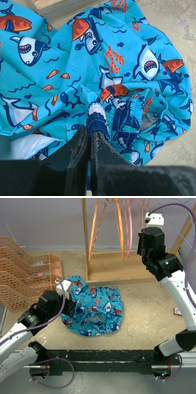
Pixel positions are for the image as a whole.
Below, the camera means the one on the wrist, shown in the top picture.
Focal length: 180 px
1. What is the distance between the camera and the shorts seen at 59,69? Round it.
30 cm
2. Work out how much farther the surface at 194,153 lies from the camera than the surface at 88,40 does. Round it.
7 cm
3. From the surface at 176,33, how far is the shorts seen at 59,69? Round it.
28 cm
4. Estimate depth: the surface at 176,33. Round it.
40 cm
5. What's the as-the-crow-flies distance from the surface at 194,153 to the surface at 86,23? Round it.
33 cm
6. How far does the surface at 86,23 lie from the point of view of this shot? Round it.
29 cm
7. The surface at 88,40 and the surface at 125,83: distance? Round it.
9 cm
